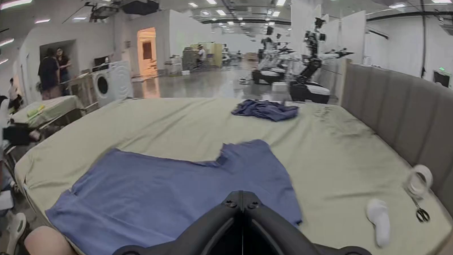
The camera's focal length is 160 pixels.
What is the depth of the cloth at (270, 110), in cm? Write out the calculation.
True size ≈ 35.0 cm
Endpoints: (237, 105), (296, 115)
Apparent size = sqrt((296 - 237)^2 + (115 - 105)^2) = 60 px
Depth = focal length * true size / apparent size = 160 * 35.0 / 60 = 93.3 cm
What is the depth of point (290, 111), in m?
0.873
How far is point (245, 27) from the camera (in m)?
6.907
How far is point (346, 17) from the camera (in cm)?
229.1
